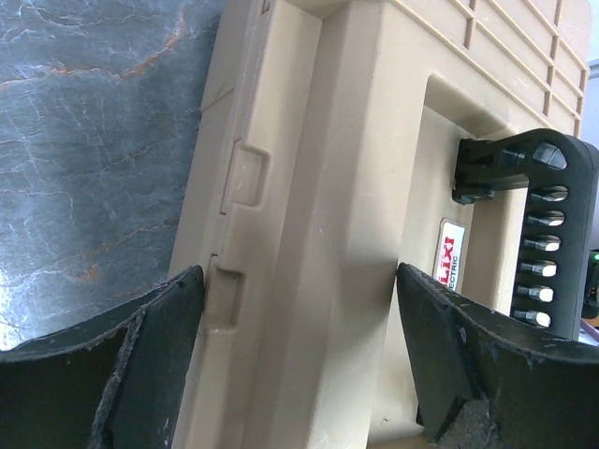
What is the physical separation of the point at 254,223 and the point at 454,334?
8.2 centimetres

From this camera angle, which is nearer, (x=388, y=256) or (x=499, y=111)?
(x=388, y=256)

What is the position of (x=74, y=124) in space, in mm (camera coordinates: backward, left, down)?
(-266, 169, -74)

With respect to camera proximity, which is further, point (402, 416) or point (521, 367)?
point (402, 416)

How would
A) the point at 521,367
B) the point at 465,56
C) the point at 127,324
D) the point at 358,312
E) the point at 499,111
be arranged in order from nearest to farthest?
the point at 521,367, the point at 127,324, the point at 358,312, the point at 465,56, the point at 499,111

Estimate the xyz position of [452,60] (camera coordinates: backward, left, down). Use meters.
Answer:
(-0.165, -0.067, -0.075)

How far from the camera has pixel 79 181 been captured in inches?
10.59

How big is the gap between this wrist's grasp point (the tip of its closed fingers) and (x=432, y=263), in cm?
8.1

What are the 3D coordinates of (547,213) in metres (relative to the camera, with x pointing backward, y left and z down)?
(-0.150, -0.100, -0.005)

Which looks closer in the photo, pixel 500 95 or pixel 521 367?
pixel 521 367

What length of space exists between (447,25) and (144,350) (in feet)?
0.57

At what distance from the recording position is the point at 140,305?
9.9 centimetres

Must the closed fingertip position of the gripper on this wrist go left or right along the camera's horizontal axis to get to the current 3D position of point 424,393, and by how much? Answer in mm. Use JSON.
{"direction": "right", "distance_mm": 39}

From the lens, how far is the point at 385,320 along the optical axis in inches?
5.66

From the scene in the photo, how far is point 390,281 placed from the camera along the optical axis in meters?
0.14

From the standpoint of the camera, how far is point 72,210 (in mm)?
267

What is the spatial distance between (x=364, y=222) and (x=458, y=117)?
0.10m

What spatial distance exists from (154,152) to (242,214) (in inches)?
7.63

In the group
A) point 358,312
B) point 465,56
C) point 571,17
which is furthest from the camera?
point 571,17

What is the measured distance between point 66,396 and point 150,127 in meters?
0.27

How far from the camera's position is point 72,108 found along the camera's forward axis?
265 mm

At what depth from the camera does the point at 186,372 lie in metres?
0.12

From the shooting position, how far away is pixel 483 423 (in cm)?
7.7

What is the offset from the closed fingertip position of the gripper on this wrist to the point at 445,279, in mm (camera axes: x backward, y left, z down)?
(-48, -78, 9)

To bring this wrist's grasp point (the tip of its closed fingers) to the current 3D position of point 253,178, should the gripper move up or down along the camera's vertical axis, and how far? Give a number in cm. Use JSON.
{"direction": "up", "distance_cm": 3.8}

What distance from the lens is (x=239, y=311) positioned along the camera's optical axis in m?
0.14

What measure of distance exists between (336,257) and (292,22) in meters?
0.10
